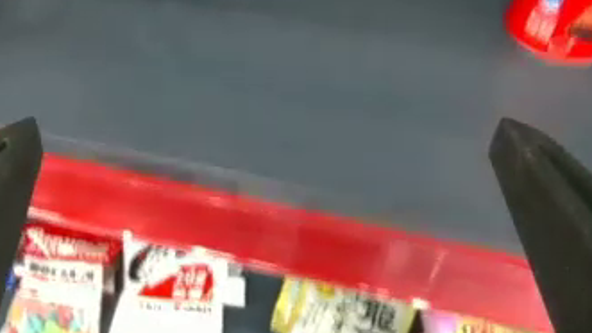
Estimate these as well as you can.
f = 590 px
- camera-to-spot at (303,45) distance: 382 millimeters
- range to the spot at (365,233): 297 millimeters
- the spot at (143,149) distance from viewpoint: 311 millimeters
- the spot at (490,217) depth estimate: 307 millimeters
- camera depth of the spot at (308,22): 398 millimeters
